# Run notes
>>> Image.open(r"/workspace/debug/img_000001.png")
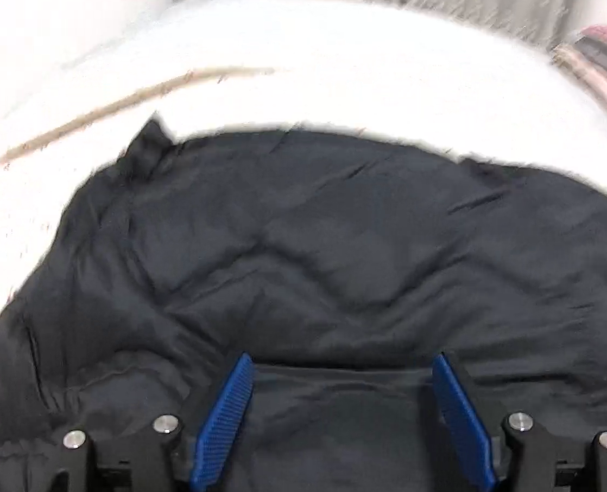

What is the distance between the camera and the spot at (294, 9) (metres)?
0.82
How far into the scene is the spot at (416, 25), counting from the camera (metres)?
0.78
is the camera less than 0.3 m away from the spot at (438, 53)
no
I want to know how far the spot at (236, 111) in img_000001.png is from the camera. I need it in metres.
0.36
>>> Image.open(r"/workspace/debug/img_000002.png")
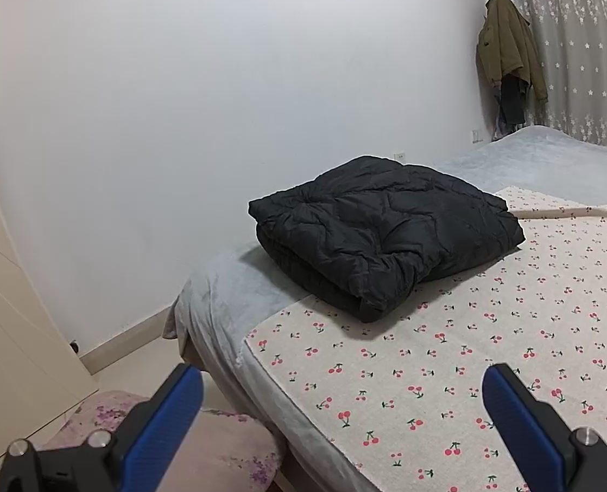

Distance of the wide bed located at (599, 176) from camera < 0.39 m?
no
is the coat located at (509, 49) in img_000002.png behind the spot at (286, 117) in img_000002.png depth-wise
yes
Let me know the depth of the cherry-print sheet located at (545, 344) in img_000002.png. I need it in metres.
0.28
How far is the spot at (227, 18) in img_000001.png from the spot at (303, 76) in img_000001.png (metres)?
0.52
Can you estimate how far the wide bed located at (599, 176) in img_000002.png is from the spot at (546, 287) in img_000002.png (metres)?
0.73
